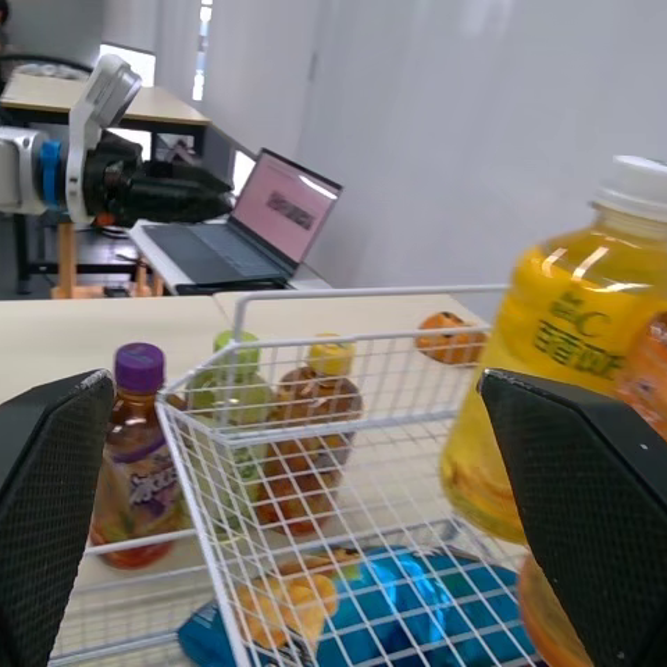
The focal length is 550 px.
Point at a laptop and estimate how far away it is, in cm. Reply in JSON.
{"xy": [261, 243], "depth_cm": 125.8}
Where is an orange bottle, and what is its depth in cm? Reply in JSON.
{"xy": [317, 395], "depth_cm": 36.2}
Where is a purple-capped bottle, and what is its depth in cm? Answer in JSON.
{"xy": [138, 503], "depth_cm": 32.8}
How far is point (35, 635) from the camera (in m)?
0.07
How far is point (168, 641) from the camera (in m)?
0.32
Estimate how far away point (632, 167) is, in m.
0.18
